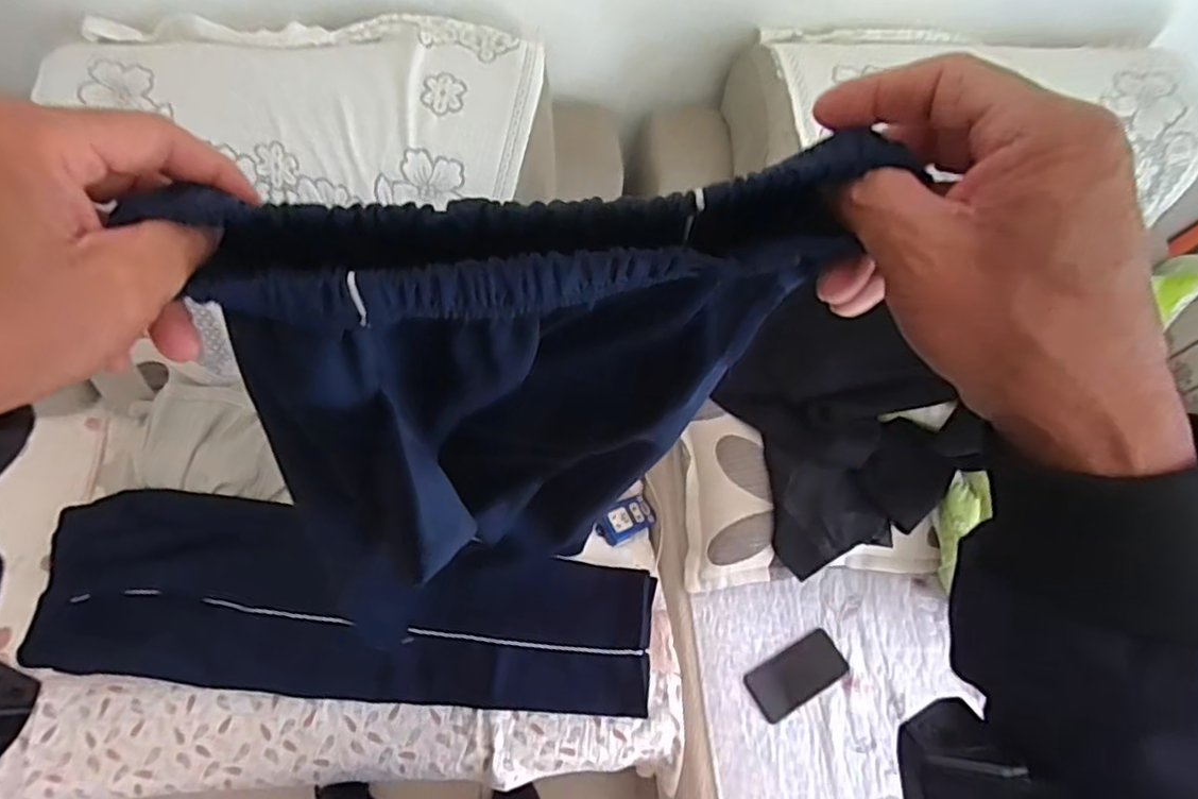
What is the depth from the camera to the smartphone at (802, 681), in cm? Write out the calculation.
Edges: (754, 703), (836, 646)
Actual size across the line of sight ~ 14.9 cm
Apparent size = sqrt((836 - 754)**2 + (703 - 646)**2) = 100 px
Focal length ~ 650 px
Distance = focal length * actual size / apparent size = 650 * 14.9 / 100 = 96.8 cm
